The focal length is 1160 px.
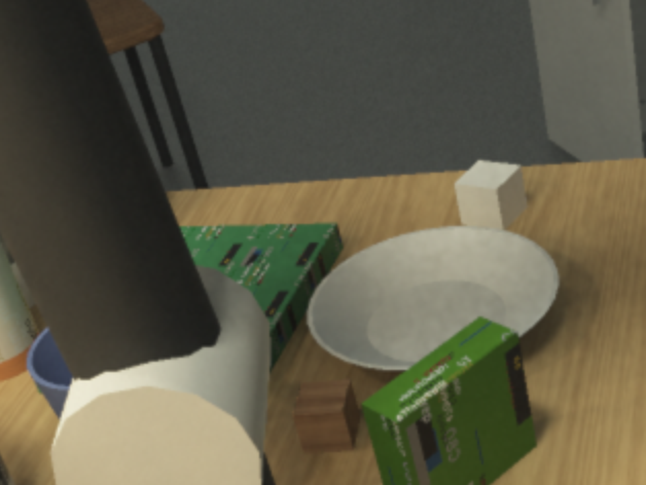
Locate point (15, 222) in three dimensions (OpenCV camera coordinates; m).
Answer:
(-0.103, -0.007, 0.385)

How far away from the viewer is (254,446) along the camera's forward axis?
1.354 ft

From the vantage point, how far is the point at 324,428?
2.130ft

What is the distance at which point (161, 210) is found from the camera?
0.41 meters

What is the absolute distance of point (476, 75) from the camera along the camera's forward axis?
2833mm

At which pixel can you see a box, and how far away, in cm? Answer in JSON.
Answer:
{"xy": [451, 424], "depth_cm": 57.3}

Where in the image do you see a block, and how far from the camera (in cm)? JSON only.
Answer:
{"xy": [490, 194], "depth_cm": 81.1}

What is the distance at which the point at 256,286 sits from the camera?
789mm

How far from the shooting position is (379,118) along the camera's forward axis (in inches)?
108.21

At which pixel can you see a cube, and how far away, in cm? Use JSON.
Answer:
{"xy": [326, 416], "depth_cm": 64.4}

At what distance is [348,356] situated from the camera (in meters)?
0.69

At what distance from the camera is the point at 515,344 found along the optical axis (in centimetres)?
58.9
